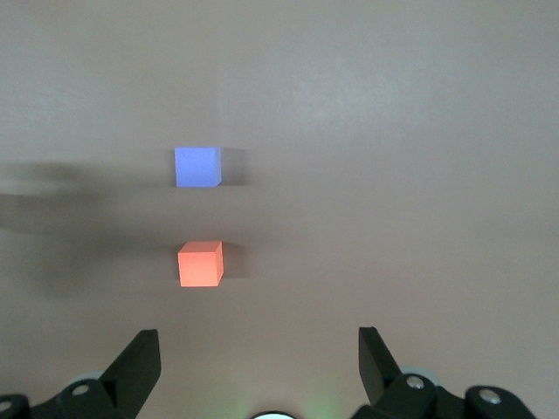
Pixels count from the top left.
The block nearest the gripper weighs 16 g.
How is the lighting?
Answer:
The lighting is soft and fairly dim, with shadows on the surface.
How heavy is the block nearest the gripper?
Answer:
The block nearest the gripper weighs 16 g.
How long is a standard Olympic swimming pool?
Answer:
A standard Olympic swimming pool is 50 metres long.
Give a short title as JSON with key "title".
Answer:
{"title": "Two Blocks on a Plain Surface"}
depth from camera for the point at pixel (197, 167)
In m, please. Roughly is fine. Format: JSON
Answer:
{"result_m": 0.51}
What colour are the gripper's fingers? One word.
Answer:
Black
